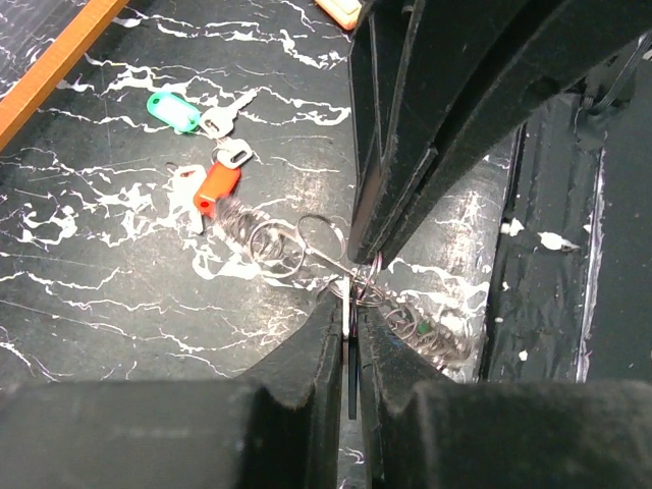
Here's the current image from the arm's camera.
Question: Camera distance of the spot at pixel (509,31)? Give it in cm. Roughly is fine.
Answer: 9 cm

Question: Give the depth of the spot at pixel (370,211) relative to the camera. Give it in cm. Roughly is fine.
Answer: 14 cm

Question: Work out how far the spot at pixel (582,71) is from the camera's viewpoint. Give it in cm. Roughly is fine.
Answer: 9 cm

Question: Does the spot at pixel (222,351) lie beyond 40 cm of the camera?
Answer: No

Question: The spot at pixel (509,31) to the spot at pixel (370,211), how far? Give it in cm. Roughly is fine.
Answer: 6 cm

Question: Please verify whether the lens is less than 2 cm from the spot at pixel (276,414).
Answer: No

